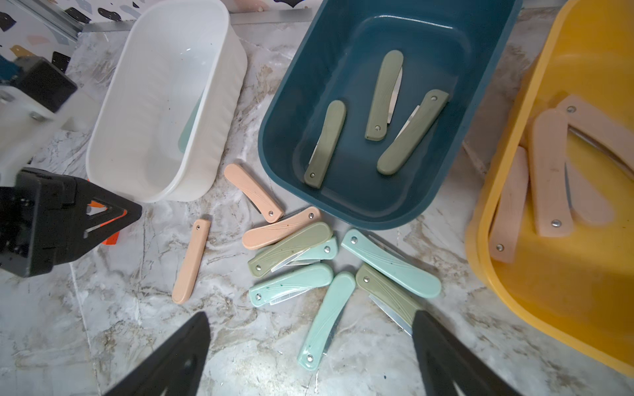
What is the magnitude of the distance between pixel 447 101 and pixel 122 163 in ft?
1.358

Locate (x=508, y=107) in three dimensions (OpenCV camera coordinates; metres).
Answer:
(0.193, -0.082, 0.219)

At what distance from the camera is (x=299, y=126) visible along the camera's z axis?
26.1cm

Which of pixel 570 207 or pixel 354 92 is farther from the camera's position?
pixel 354 92

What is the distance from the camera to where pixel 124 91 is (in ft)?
0.997

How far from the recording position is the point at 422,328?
0.291 feet

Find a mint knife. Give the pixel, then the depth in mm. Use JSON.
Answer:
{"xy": [326, 318], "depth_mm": 221}

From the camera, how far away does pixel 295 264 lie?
244 mm

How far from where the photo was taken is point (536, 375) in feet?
0.586

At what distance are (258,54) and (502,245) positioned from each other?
1.168 ft

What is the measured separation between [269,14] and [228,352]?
1.442ft

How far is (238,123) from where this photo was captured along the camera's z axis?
306mm

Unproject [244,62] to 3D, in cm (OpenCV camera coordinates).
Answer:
(-9.1, -16.8, 30.1)

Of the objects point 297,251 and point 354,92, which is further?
point 354,92

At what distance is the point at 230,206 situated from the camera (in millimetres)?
286

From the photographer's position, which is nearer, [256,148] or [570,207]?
[570,207]

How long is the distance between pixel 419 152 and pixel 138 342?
1.323 feet

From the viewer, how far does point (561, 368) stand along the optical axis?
0.175 meters
